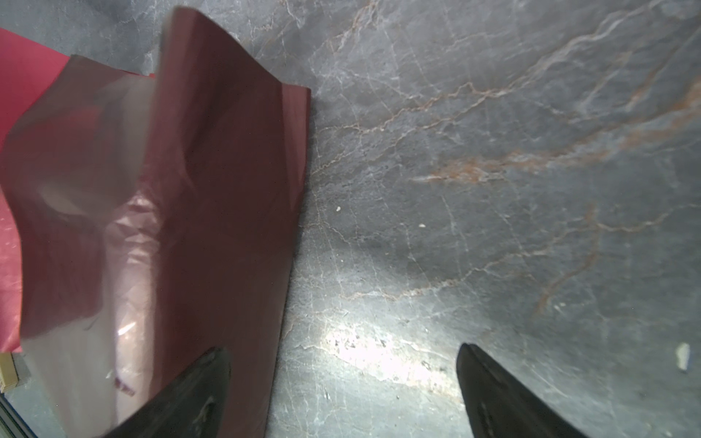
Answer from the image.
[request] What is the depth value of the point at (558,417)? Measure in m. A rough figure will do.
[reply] 0.06 meters
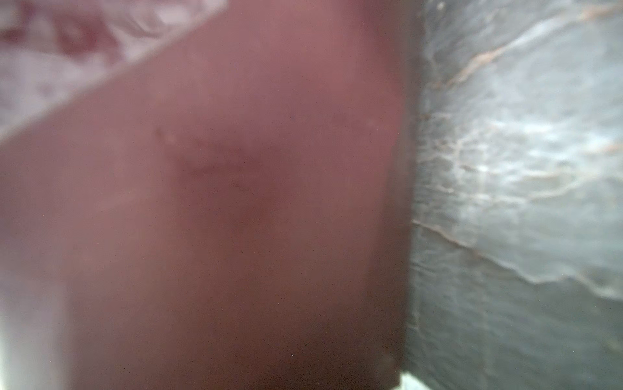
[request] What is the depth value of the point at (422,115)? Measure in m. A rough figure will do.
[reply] 0.06 meters
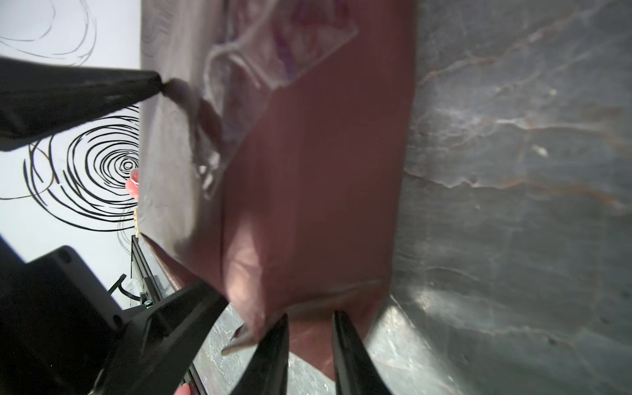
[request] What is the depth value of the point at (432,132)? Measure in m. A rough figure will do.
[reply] 0.09 meters
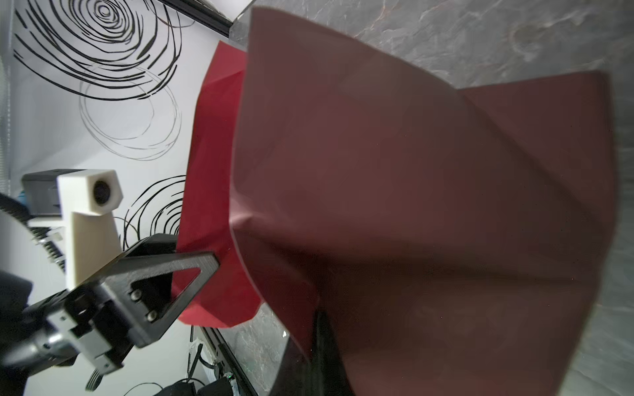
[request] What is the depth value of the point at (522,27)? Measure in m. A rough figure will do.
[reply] 0.16 meters
